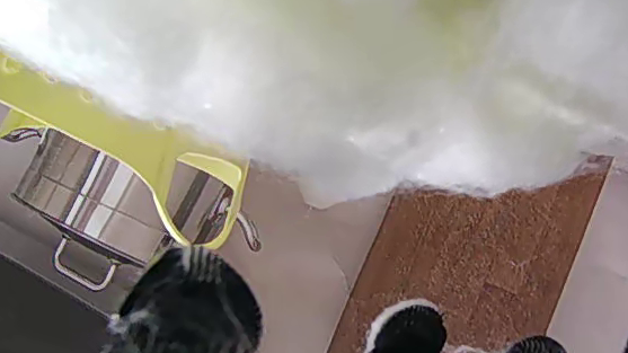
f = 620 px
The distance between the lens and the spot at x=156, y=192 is 37.3 centimeters.
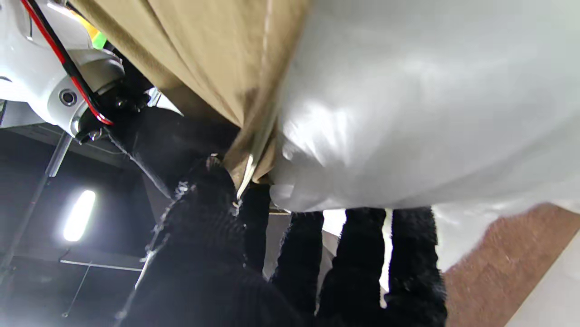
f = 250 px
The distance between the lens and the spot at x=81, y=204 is 277.1 centimeters.
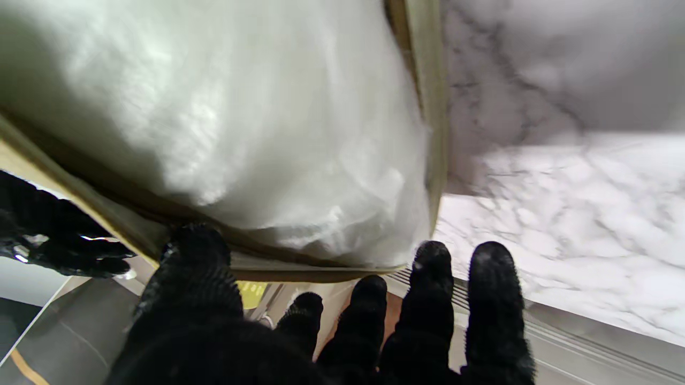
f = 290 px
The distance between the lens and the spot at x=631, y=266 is 22.6 centimeters.
